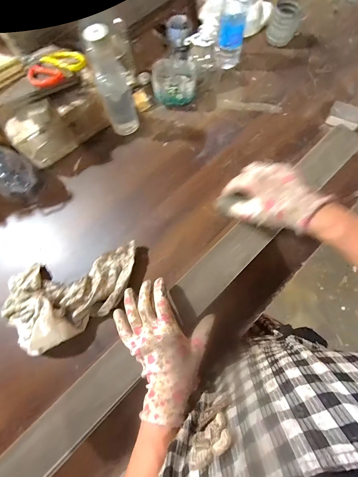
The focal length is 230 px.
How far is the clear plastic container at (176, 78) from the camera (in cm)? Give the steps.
Endpoints: (173, 56), (174, 107)
Physical span ≈ 12.9 cm
Span in pixels = sqrt((174 - 173)^2 + (107 - 56)^2) = 51 px
Depth = focal length * physical span / span in pixels = 230 * 12.9 / 51 = 58.2 cm
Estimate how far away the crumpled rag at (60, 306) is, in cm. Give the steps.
Endpoints: (1, 317), (135, 242)
Physical span ≈ 28.8 cm
Span in pixels = sqrt((135 - 1)^2 + (317 - 242)^2) = 154 px
Depth = focal length * physical span / span in pixels = 230 * 28.8 / 154 = 43.0 cm
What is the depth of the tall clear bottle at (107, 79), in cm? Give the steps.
Endpoints: (91, 24), (131, 134)
Physical span ≈ 24.5 cm
Span in pixels = sqrt((131 - 91)^2 + (134 - 24)^2) = 117 px
Depth = focal length * physical span / span in pixels = 230 * 24.5 / 117 = 48.2 cm
